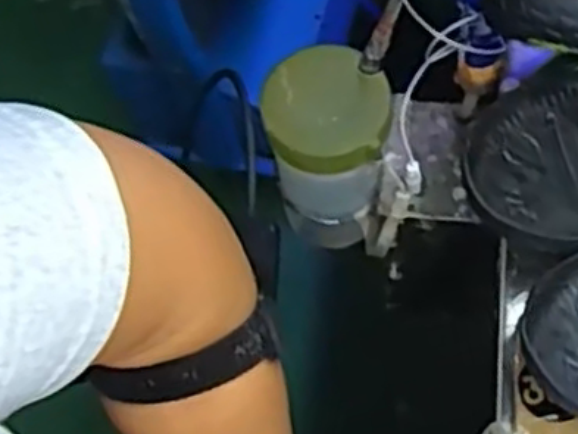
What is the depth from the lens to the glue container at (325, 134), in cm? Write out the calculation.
Edge pixels: (346, 46), (309, 241)
Physical span across the view ≈ 12.1 cm
Apparent span = √((346 − 309)² + (241 − 46)²) = 198 px
Focal length ≈ 930 px
Depth = focal length × physical span / apparent span = 930 × 12.1 / 198 = 56.8 cm
